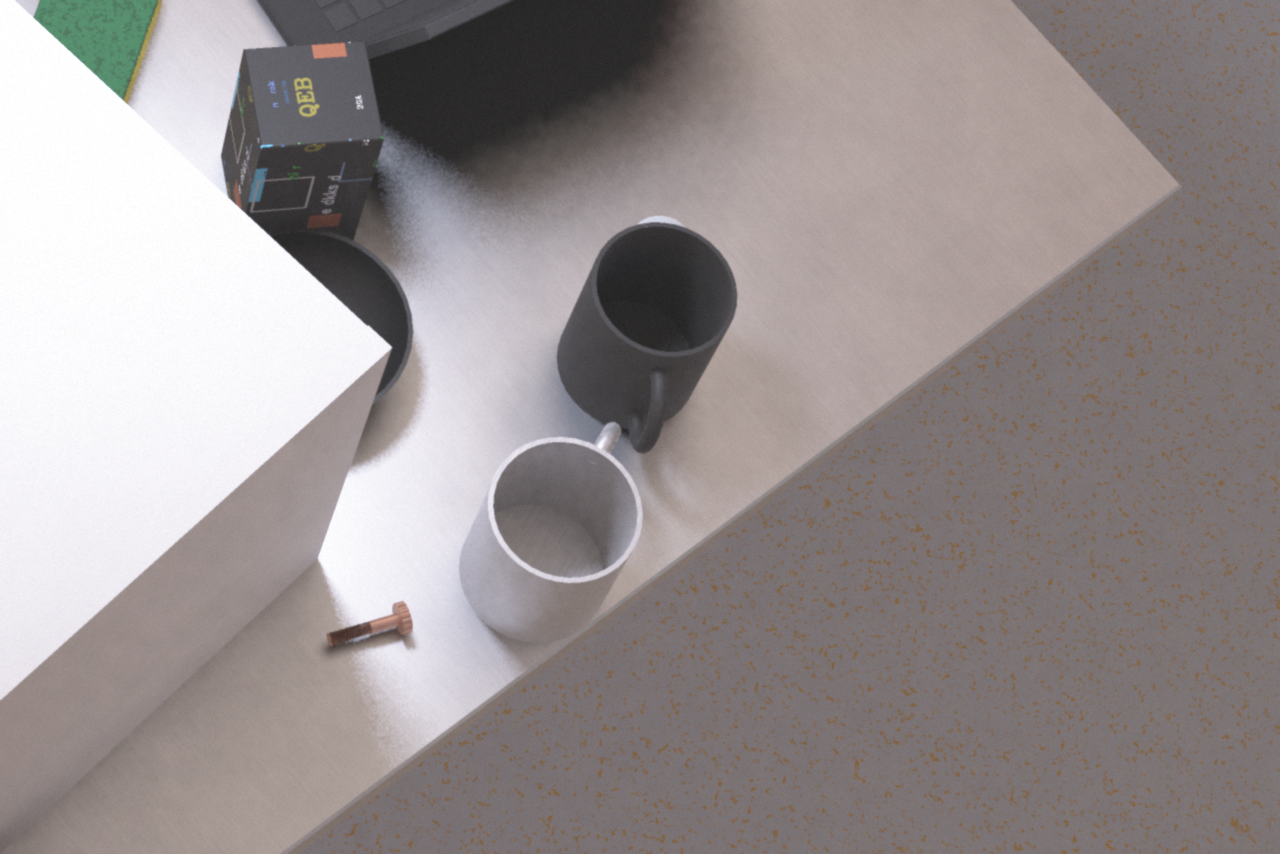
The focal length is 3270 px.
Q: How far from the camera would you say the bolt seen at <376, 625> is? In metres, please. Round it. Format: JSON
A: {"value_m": 1.9}
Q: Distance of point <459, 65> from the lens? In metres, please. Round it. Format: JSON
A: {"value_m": 2.1}
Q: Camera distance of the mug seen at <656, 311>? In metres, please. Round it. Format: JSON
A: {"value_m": 2.0}
